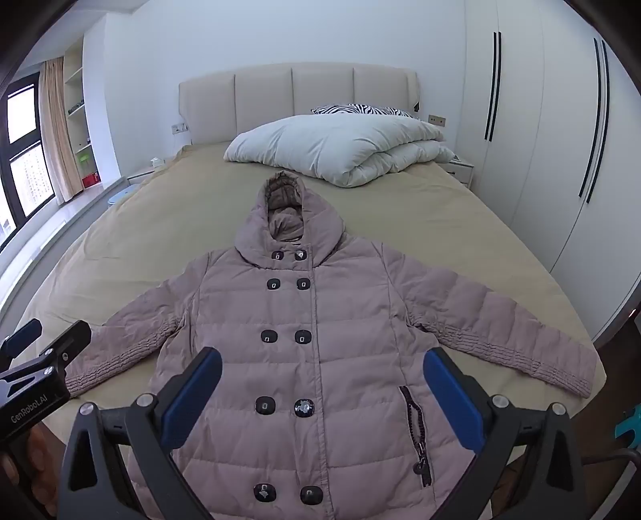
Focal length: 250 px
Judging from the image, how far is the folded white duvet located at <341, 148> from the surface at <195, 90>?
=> About 63.8 inches.
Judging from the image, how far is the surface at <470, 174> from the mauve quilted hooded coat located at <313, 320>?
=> About 77.8 inches.
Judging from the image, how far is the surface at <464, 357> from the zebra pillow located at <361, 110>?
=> About 43.2 inches.
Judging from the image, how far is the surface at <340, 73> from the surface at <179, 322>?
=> About 75.6 inches.
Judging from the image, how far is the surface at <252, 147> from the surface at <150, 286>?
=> About 34.2 inches.
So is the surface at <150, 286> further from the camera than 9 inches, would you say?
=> Yes
